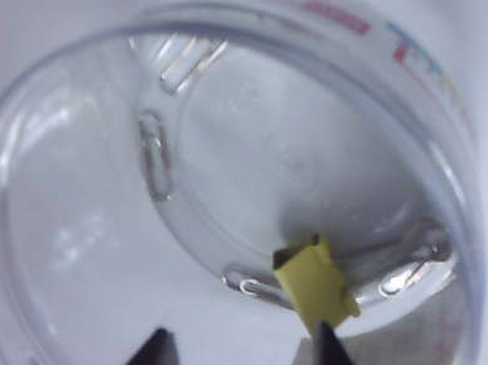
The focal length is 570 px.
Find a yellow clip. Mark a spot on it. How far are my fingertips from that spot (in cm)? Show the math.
Where the fingertips would meet: at (245, 342), depth ≈ 9.5 cm
Yellow clip: at (309, 275), depth ≈ 15.7 cm
Forward = object depth - fingertip depth = 15.7 - 9.5 = 6.2 cm
Right of the fingertips ≈ 1.1 cm
Down from the fingertips ≈ 0.7 cm
Total distance = sqrt(forward^2 + right^2 + down^2) = sqrt(6.2^2 + 1.1^2 + 0.7^2) = 6.3 cm
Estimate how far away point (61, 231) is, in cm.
19.0
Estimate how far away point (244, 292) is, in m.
0.181
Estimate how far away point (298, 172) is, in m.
0.163
